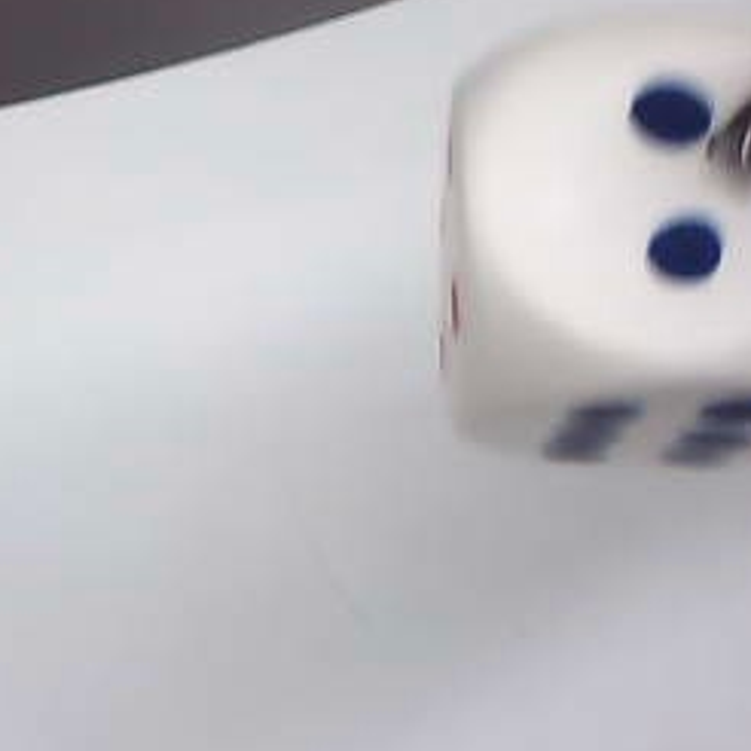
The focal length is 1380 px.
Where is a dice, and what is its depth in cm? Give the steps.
Position in the image: (651, 309)
Edge pixels: (660, 461), (671, 18)
Apparent size = √((671 − 660)² + (461 − 18)²) = 443 px
Real size ≈ 9.0 cm
Depth = focal length × real size ÷ apparent size = 1380 × 9.0 ÷ 443 = 28.0 cm
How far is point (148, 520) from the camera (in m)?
0.447
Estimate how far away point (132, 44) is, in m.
1.107
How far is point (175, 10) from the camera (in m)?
1.098
